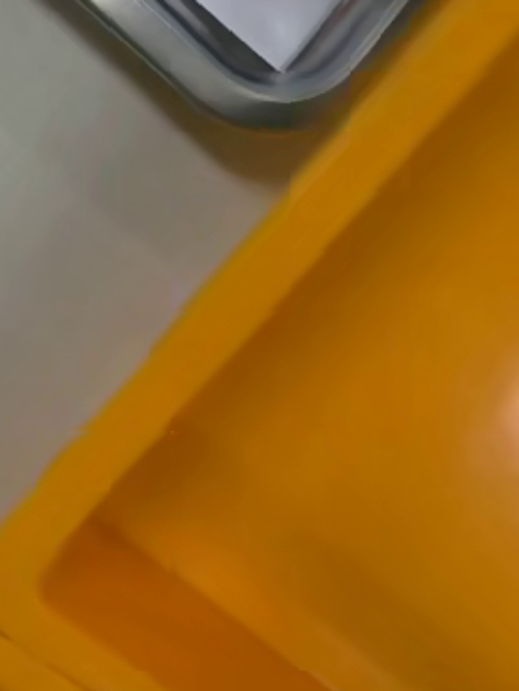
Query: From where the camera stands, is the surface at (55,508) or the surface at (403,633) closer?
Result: The surface at (55,508) sits closer.
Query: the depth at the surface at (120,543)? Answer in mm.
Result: Roughly 270 millimeters from the viewpoint.
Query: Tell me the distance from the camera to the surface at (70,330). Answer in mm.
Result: 260 millimeters or so.
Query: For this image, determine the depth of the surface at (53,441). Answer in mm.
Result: Maybe 265 millimeters.
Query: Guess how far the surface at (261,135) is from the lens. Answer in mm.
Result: About 256 millimeters.
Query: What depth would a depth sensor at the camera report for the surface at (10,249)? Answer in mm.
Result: Approximately 254 millimeters.
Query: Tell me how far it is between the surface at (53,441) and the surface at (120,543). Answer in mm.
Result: I'd say 46 millimeters.
